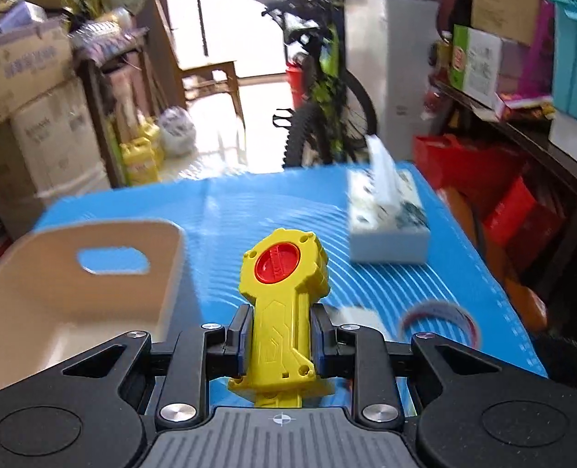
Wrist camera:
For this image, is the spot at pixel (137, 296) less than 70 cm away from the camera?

yep

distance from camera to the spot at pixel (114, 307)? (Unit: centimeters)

about 33.2 cm

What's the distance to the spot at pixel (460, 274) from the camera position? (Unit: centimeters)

about 36.4 cm

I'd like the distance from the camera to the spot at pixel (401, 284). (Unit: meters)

about 0.361 m

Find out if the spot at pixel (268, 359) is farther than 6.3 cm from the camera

yep

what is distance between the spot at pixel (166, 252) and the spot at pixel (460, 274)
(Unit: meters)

about 0.318 m

